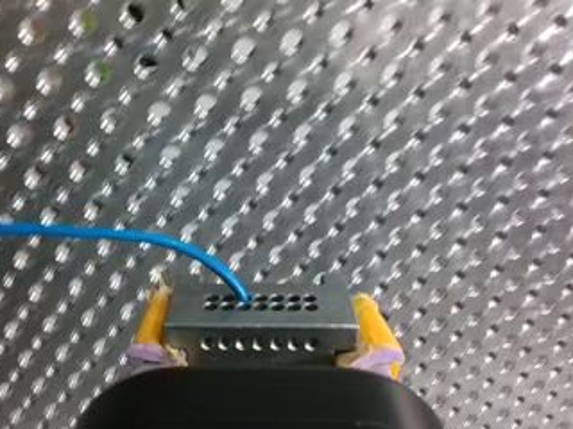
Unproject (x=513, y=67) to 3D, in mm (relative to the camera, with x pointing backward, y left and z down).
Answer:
(-238, -96, -63)

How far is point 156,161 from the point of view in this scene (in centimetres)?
23.7

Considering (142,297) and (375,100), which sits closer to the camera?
(375,100)

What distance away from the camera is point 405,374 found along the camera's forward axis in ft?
1.024

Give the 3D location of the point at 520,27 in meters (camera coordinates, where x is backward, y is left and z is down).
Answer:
(-0.231, -0.096, -0.077)

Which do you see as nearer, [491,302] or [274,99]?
[274,99]

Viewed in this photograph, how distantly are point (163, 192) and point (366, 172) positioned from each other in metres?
0.093

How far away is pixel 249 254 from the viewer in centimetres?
26.4

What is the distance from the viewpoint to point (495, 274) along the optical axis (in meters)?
0.288

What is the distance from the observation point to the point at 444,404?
0.326m

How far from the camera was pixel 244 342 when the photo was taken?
121 mm

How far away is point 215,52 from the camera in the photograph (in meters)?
0.219

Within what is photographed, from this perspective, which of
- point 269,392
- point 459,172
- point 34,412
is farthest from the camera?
point 34,412

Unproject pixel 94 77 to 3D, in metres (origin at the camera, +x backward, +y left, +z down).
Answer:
(-0.218, 0.078, -0.056)

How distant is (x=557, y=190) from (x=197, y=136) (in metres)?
0.173

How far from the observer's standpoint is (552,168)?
0.859 feet

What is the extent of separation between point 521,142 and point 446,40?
63 mm

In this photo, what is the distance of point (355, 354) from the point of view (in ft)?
0.394

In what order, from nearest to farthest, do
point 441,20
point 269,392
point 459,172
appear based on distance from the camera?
point 269,392, point 441,20, point 459,172

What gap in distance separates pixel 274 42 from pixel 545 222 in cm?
16.2

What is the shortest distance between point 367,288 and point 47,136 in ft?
0.558

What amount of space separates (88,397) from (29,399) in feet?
0.111
